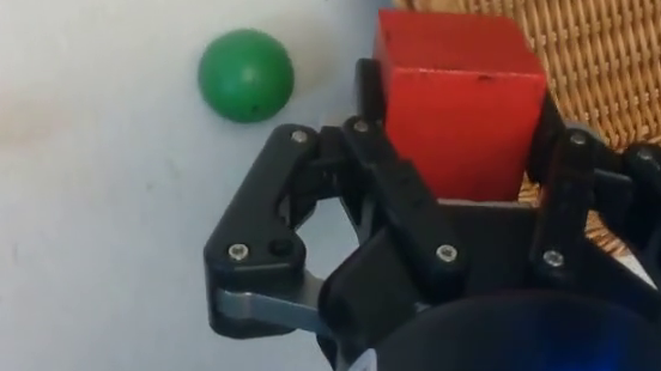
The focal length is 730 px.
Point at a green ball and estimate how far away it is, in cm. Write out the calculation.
Position in the image: (246, 75)
Edge pixels: (199, 75), (293, 75)
Span in the image = 293 - 199 = 94 px
Real span ≈ 4.3 cm
Depth = focal length · real span / span in the image = 730 · 4.3 / 94 = 33.4 cm
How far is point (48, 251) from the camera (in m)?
0.399
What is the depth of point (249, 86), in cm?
32.3
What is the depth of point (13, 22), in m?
0.333
